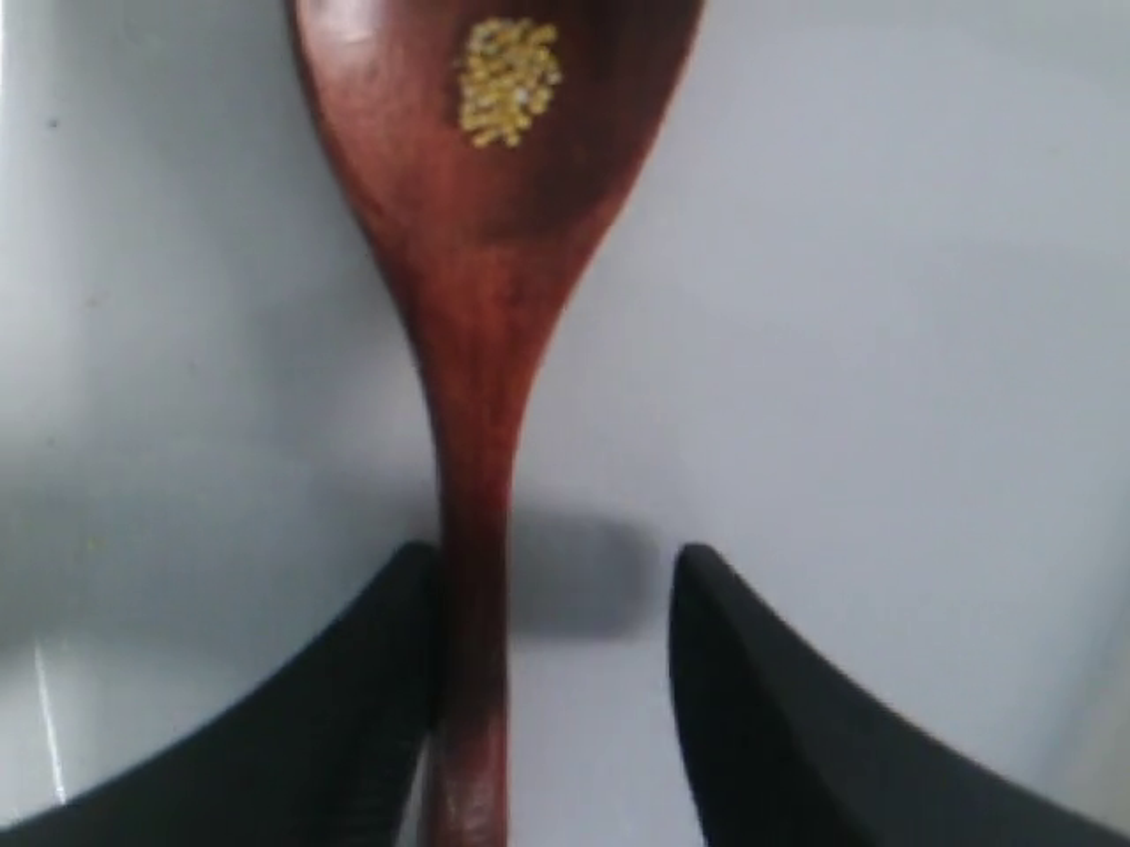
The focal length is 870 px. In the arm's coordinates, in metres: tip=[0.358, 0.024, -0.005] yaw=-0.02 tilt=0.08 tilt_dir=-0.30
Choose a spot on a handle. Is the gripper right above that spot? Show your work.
Handle: pixel (474, 530)
Where the gripper would land: (554, 590)
Offset right in the image ≈ -0.011 m
Offset up in the image ≈ 0.021 m
Image right, in the arm's axes = (cos(yaw), sin(yaw)) = (cos(-0.02), sin(-0.02)) = (1.000, -0.020)
Image up, in the arm's axes = (-sin(yaw), cos(yaw)) = (0.020, 1.000)
Move = offset right × image right + offset up × image up = -0.011 × (1.000, -0.020) + 0.021 × (0.020, 1.000) = (-0.011, 0.021) m
Target = tip + move = (0.358, 0.024) + (-0.011, 0.021) = (0.347, 0.045) m
Distance to move = √((-0.011)² + 0.021²) = 0.024 m
Lined up (within 0.02 m)? 0.024 ≥ 0.02, so no
